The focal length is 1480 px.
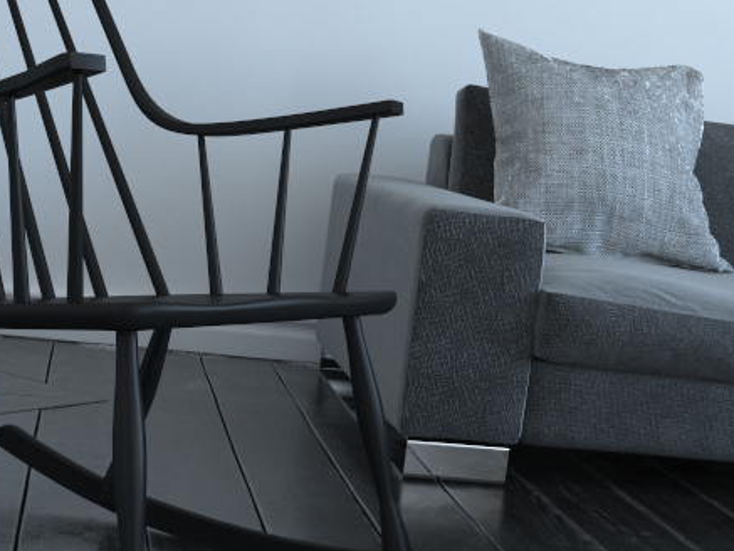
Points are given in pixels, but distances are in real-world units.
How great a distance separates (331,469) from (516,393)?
0.35 m

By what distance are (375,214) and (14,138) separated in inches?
55.5

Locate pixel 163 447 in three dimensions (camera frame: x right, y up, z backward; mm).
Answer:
(-356, -301, -2613)

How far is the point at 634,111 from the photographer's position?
123 inches

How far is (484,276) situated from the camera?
255cm

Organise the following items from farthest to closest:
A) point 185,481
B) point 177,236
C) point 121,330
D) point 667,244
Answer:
1. point 177,236
2. point 667,244
3. point 185,481
4. point 121,330

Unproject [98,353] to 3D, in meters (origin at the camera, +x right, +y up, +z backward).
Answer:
(-0.62, -0.18, -3.46)

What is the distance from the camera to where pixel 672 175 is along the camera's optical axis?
10.1 ft

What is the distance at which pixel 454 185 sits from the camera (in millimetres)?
3320

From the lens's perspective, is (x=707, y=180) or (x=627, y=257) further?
(x=707, y=180)

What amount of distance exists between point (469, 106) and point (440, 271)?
34.5 inches

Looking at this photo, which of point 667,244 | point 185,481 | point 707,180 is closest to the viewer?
point 185,481

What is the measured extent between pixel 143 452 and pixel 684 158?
1.90 metres

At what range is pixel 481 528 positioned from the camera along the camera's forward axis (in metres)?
2.33

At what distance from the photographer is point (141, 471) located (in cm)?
153

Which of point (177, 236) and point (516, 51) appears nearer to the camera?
point (516, 51)

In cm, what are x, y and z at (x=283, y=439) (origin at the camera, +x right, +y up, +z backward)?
(-16, -31, -279)

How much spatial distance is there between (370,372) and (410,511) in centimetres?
54

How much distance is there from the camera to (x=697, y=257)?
10.1ft

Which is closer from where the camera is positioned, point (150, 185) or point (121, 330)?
point (121, 330)

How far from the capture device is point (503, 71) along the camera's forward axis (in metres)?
3.16

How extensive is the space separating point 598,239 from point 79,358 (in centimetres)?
120

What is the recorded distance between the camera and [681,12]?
3765 mm
